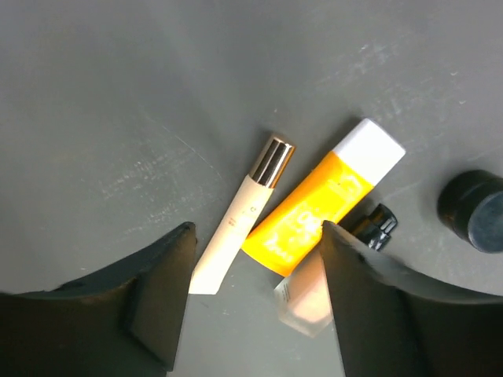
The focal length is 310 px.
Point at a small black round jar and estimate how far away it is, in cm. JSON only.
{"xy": [471, 208], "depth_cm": 18.4}
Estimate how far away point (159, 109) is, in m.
0.180
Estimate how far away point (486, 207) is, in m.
0.180
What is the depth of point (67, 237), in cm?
20.7
